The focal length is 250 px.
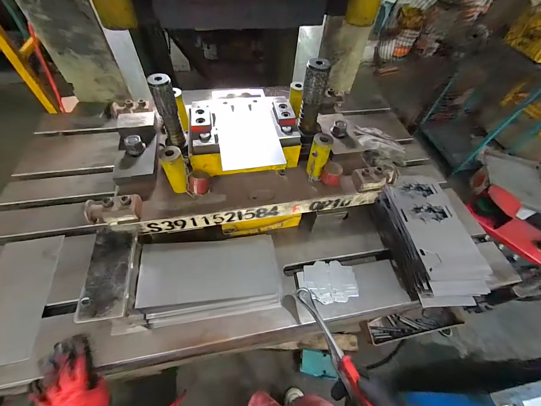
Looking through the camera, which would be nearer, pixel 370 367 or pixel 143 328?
pixel 143 328

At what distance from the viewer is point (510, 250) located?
3.167 ft

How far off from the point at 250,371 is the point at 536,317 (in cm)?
144.6

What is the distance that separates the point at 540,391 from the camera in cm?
72.4

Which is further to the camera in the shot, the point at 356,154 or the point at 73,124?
the point at 73,124

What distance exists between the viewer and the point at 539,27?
1.554 metres

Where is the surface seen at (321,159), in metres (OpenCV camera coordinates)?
(0.109, -0.093, 0.523)

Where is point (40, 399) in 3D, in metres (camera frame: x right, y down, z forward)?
(-0.391, 0.334, 0.418)

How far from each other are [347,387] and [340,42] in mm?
983

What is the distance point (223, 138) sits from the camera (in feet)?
1.651

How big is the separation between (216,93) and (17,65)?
2.559ft

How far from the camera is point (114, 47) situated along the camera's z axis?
0.771 meters

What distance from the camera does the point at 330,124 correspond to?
2.098ft

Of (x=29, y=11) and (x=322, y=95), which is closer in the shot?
(x=322, y=95)

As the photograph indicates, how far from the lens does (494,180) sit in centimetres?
205.6

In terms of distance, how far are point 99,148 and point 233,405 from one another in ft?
4.007

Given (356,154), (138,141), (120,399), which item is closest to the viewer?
(138,141)

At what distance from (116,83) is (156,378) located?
1267 mm

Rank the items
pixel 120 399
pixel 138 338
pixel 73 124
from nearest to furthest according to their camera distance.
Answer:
pixel 138 338, pixel 73 124, pixel 120 399

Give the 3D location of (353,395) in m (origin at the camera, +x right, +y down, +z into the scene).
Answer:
(0.129, 0.300, 0.383)

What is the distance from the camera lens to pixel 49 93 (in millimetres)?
943

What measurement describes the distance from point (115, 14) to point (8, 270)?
596 mm

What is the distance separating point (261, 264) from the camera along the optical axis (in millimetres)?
535
